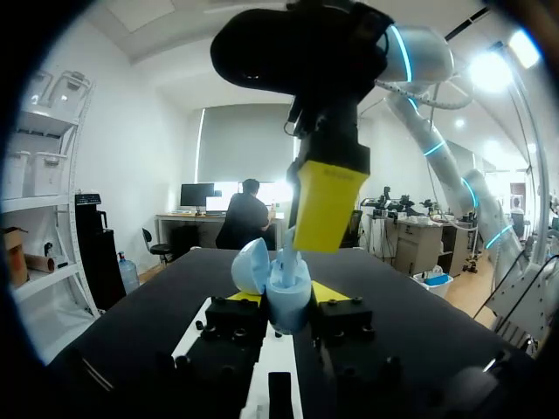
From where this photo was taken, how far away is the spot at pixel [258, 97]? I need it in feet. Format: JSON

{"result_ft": 7.9}

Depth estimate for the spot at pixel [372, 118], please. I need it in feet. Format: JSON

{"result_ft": 8.9}

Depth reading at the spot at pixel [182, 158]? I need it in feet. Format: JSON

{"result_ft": 8.4}

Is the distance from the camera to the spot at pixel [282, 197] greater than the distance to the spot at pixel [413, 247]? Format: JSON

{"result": true}

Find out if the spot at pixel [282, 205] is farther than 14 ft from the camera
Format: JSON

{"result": false}

